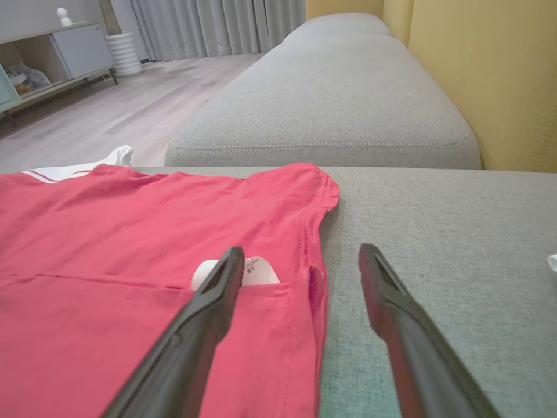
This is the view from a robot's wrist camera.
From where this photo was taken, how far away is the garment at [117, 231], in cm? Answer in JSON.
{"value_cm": 23.1}
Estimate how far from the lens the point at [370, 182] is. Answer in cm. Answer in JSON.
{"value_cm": 27.8}
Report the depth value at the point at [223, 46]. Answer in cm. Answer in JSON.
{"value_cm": 341.5}
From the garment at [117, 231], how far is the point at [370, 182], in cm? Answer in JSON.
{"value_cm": 22.6}
